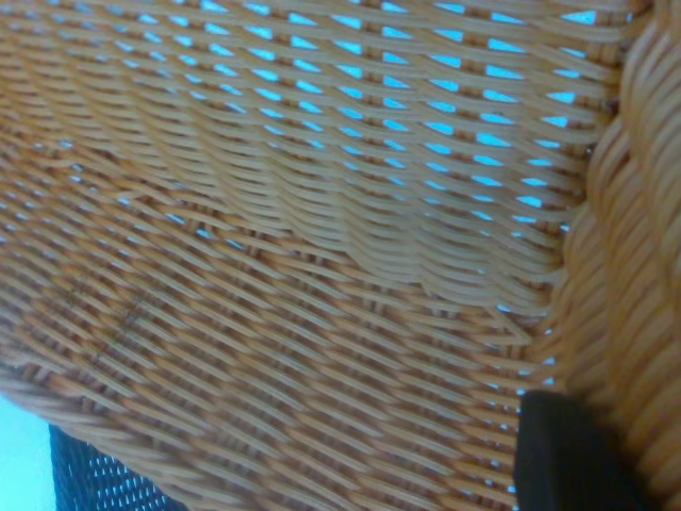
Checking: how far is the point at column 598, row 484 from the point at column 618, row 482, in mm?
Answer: 3 mm
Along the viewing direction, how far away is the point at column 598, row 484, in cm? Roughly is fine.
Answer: 9 cm
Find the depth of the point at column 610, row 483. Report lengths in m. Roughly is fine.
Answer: 0.09 m
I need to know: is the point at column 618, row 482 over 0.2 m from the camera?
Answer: No
